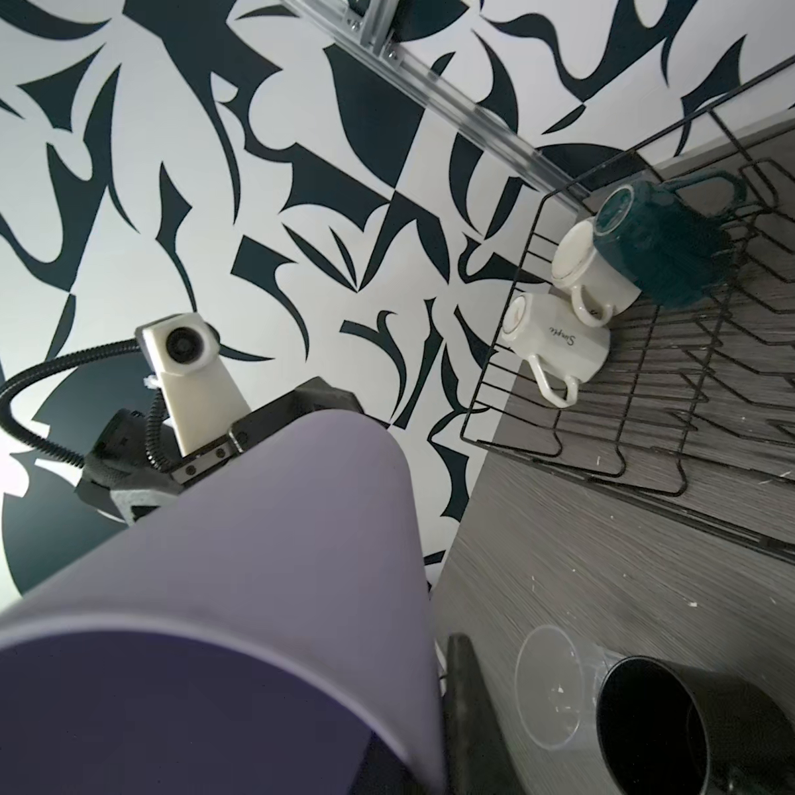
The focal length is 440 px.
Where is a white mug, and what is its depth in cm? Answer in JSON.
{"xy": [563, 349], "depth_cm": 50.1}
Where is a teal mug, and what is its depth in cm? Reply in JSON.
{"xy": [669, 246], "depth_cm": 39.2}
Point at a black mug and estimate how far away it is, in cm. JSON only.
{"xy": [673, 724], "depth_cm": 33.1}
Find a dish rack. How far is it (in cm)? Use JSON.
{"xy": [784, 412], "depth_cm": 35.6}
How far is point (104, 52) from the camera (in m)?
0.545
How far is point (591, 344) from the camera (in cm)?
50.5
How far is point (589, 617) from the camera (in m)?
0.458
